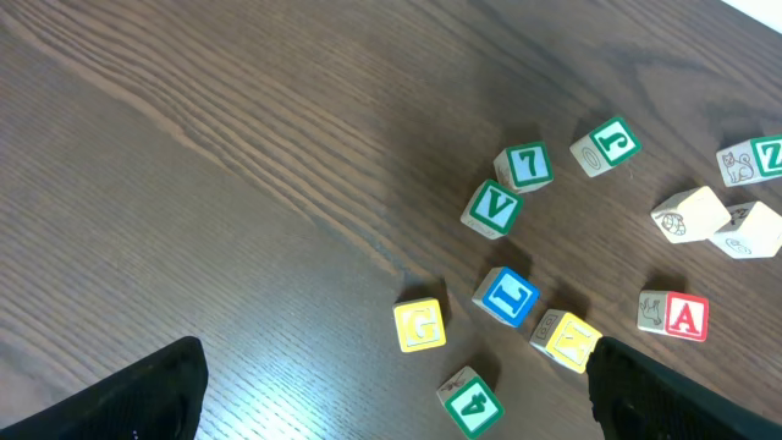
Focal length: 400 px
**To end up at the pale wooden cube at [748, 238], should the yellow-faced cube at [417, 313] be nudged left or right?**
Right

**To reach the yellow-faced cube at [417, 313], which vertical direction in the picture must the pale wooden cube at [748, 238] travel?**
Down

**Is the yellow-faced cube at [417, 313] narrow enough for fingers limited to a 7 cm opening? Write 1 for yes and 0 for no.**
1

